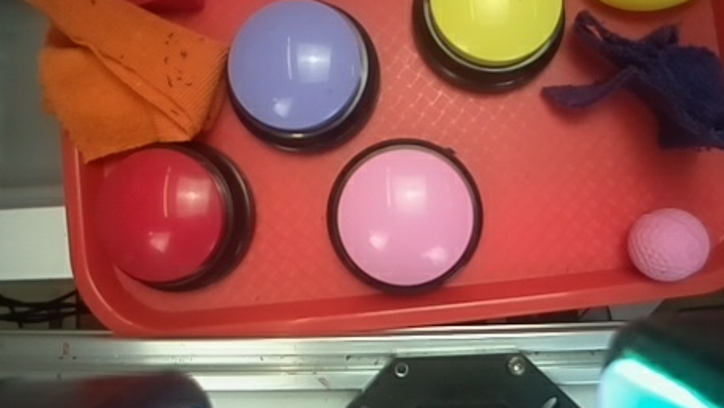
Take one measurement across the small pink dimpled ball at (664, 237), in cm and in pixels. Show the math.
Physical span ≈ 4.1 cm
Opposite edges: (651, 211), (684, 277)
Span in pixels = √((684 - 651)² + (277 - 211)²) = 74 px
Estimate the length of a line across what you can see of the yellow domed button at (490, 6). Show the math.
Physical span ≈ 7.5 cm
Opposite edges: (424, 6), (562, 6)
Span in pixels = 562 - 424 = 138 px
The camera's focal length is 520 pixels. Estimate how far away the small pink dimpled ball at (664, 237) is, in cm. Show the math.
Distance = focal length × physical span / span in pixels = 520 × 4.1 / 74 = 28.8 cm
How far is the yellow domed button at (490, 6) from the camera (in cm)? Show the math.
Distance = focal length × physical span / span in pixels = 520 × 7.5 / 138 = 28.3 cm
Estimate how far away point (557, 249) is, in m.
0.31
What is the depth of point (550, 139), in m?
0.31
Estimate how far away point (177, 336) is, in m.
0.29
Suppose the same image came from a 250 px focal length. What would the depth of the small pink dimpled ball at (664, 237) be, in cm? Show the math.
Distance = focal length × physical span / span in pixels = 250 × 4.1 / 74 = 13.9 cm
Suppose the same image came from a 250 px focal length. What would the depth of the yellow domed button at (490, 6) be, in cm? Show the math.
Distance = focal length × physical span / span in pixels = 250 × 7.5 / 138 = 13.6 cm
